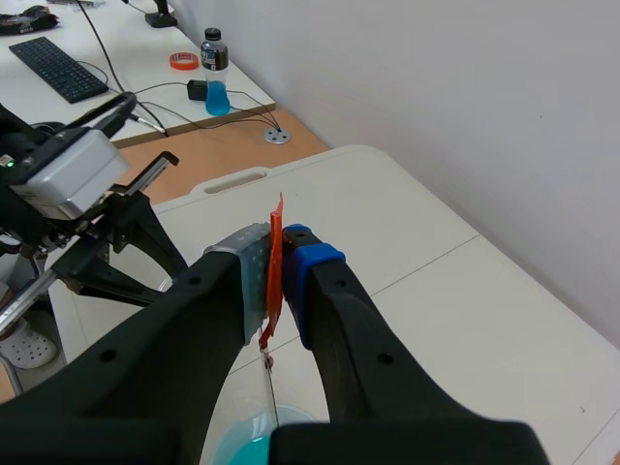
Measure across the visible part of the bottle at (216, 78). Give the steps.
Physical span ~ 22.9 cm
Opposite edges: (212, 28), (219, 116)
Span in pixels = sqrt((219 - 212)**2 + (116 - 28)**2) = 88 px
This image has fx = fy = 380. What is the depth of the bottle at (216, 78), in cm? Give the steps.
Depth = focal length * physical span / span in pixels = 380 * 22.9 / 88 = 98.9 cm
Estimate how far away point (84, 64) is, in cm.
117.6
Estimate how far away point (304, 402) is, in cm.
38.3
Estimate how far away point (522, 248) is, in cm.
68.2
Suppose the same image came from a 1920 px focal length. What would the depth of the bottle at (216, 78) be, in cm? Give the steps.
Depth = focal length * physical span / span in pixels = 1920 * 22.9 / 88 = 499.6 cm
